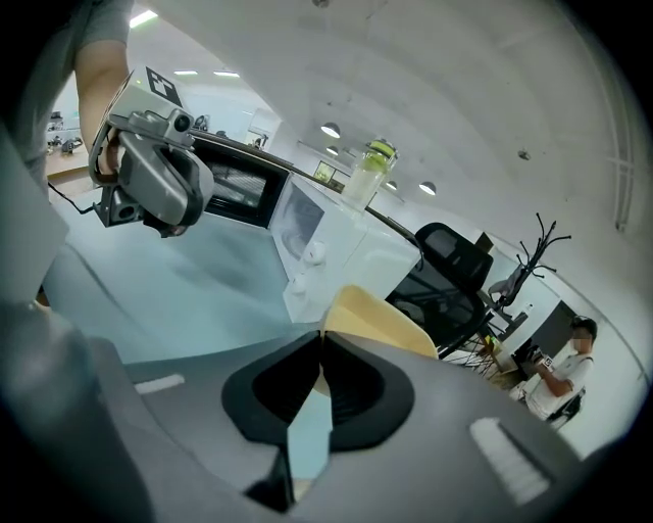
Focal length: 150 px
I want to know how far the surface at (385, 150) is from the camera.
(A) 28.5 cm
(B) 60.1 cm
(A)

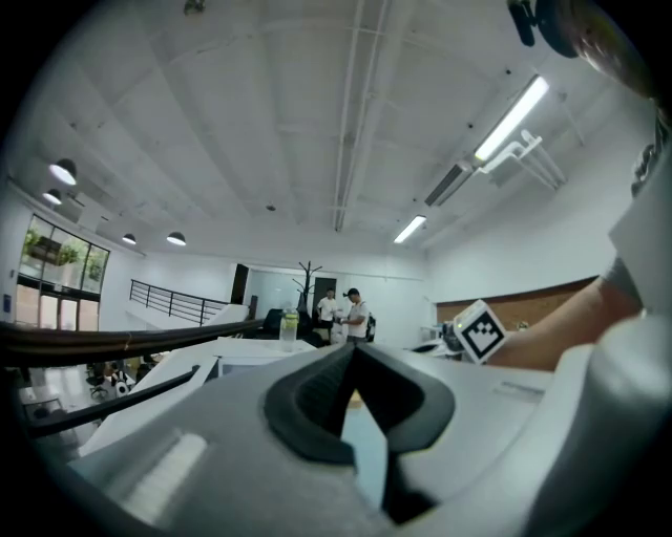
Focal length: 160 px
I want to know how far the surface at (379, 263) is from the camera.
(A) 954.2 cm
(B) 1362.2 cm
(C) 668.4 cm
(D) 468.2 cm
(D)

